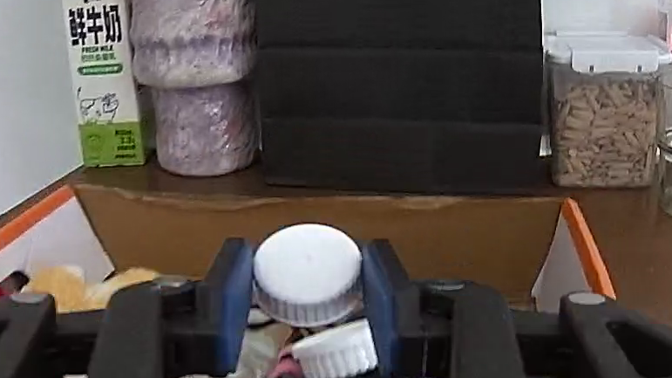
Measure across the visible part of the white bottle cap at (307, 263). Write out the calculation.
True span ≈ 2.1 cm
Edge pixels: (306, 223), (309, 328)
Apparent span = √((309 − 306)² + (328 − 223)²) = 105 px
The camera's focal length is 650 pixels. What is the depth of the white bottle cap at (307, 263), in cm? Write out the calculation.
Depth = focal length × true span / apparent span = 650 × 2.1 / 105 = 13.0 cm
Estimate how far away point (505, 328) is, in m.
0.080
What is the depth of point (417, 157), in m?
0.567
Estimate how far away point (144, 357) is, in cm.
7.3
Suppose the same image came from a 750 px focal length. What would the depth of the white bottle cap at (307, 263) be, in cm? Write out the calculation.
Depth = focal length × true span / apparent span = 750 × 2.1 / 105 = 15.0 cm
